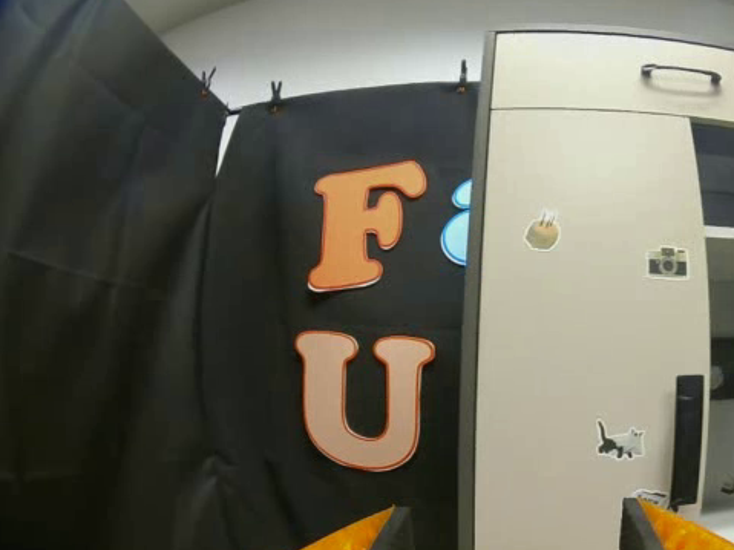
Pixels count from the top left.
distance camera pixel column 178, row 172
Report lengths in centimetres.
112.2 centimetres
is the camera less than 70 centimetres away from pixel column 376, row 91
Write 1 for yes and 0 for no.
0
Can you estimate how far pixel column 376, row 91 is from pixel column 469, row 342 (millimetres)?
981 millimetres
